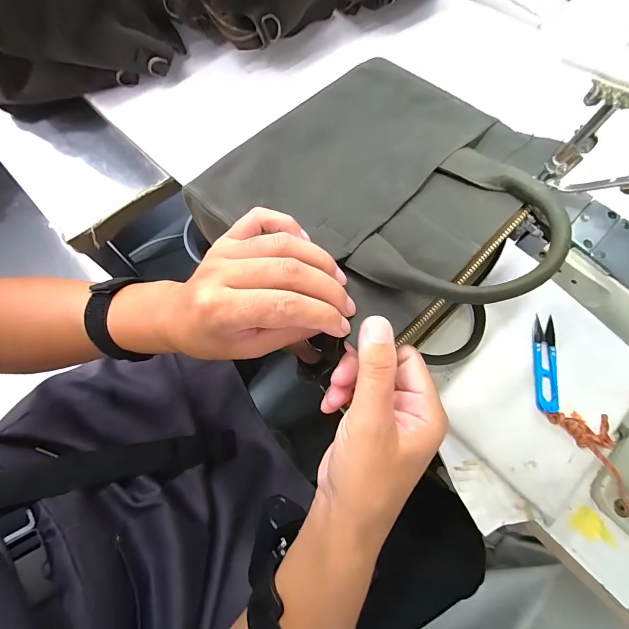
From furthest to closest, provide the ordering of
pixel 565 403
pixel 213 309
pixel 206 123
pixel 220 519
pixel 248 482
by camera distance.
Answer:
pixel 206 123 > pixel 248 482 > pixel 220 519 > pixel 565 403 > pixel 213 309

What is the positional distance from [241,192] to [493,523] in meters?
0.38

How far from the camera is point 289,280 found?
0.19 metres

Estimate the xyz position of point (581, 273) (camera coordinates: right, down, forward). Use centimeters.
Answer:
(18.9, -2.9, 23.4)

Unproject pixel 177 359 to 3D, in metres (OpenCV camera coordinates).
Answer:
(-0.180, 0.059, 0.434)

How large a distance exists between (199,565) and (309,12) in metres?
0.73

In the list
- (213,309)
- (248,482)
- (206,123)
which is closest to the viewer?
(213,309)

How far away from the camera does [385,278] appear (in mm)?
228

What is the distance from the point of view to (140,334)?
0.26m

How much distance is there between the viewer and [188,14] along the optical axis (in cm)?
43.8

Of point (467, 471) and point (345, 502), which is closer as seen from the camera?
point (345, 502)

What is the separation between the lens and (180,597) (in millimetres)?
326

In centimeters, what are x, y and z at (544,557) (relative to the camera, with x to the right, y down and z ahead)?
(35.0, 36.8, 50.2)

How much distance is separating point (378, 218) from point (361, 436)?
0.16 m

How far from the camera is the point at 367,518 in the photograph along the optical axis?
188mm

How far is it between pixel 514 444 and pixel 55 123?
2.268ft

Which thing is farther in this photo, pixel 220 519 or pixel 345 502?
pixel 220 519

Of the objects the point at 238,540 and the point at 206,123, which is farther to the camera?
the point at 206,123

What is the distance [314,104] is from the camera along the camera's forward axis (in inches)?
12.05

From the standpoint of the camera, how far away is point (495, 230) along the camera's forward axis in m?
0.23

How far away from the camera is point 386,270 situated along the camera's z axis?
0.742 ft

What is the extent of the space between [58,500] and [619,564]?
50.6 cm

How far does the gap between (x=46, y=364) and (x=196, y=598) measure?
0.28 meters
